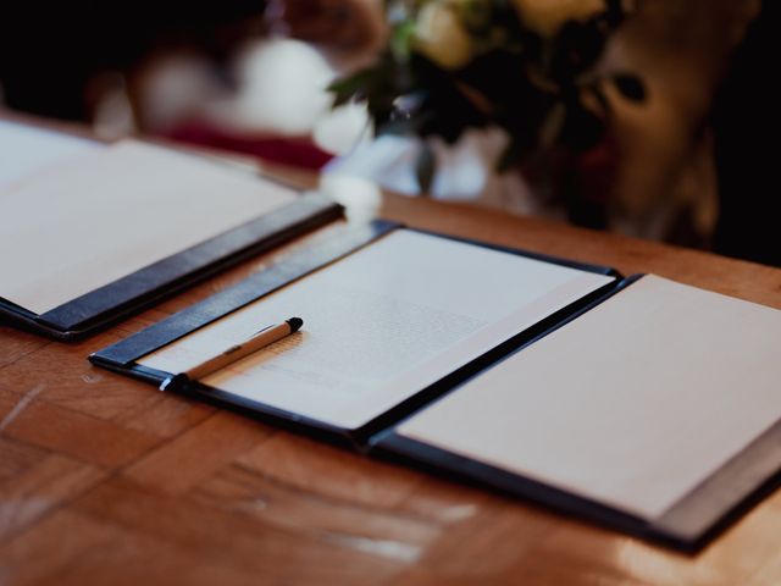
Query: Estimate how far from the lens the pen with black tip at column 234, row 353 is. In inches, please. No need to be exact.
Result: Approx. 45 in.
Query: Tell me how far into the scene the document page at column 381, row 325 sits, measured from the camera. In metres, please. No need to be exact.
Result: Approx. 1.19 m.
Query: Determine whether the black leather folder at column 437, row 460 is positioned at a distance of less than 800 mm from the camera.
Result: No.
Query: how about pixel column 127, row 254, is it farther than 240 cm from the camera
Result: No.
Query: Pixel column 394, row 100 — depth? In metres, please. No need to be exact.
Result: Approx. 1.53 m.
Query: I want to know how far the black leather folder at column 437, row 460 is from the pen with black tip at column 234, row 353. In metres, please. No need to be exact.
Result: Approx. 0.19 m.
